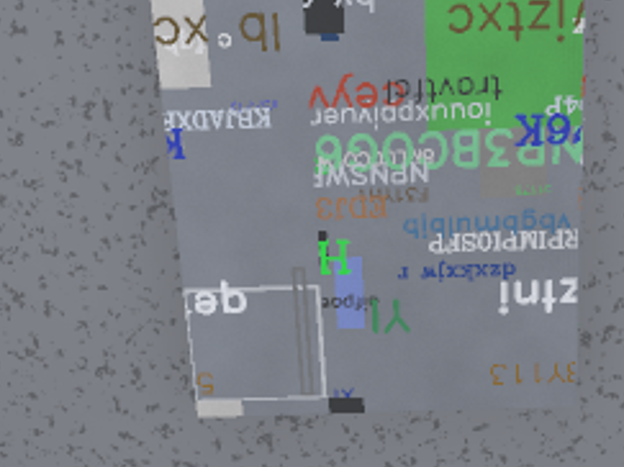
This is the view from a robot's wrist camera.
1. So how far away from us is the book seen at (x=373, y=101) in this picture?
32.9 centimeters
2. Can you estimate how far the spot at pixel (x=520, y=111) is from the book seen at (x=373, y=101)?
4.5 centimeters
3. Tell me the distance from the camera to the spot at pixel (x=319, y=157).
33.6 centimeters
